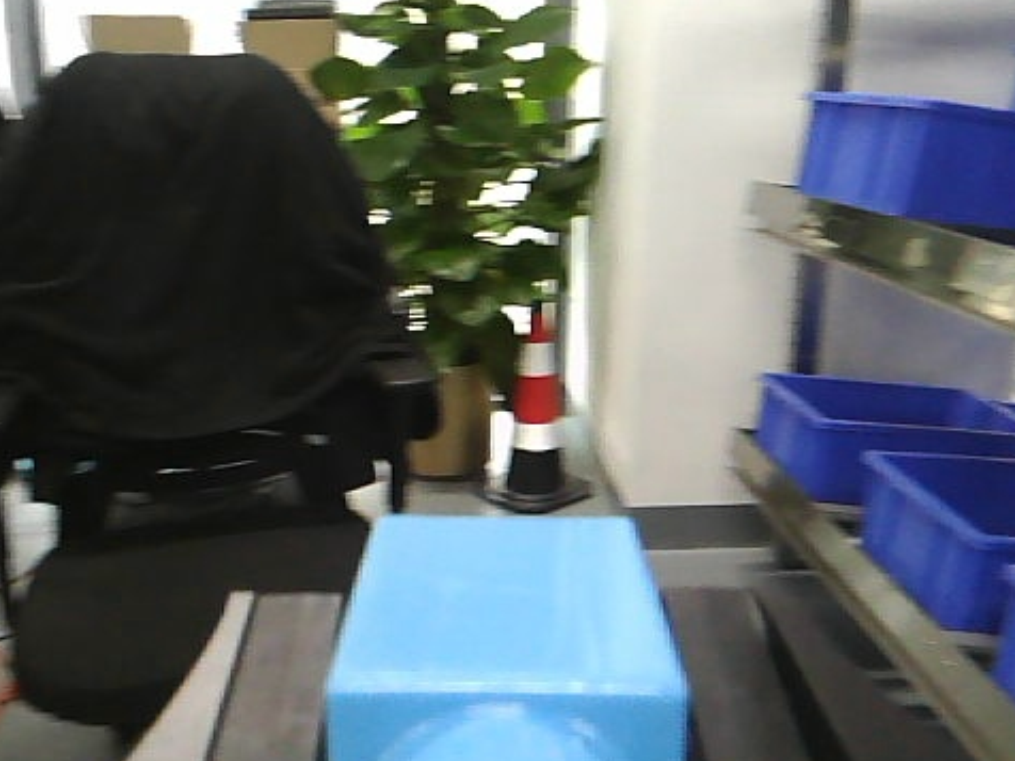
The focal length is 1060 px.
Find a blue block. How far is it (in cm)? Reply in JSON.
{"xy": [508, 702], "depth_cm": 8.4}
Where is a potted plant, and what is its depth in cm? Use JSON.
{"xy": [457, 133], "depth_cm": 249.8}
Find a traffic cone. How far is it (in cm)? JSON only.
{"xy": [532, 489], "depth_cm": 268.0}
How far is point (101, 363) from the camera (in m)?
1.58
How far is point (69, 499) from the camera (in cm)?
157.3
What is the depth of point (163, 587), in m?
1.41
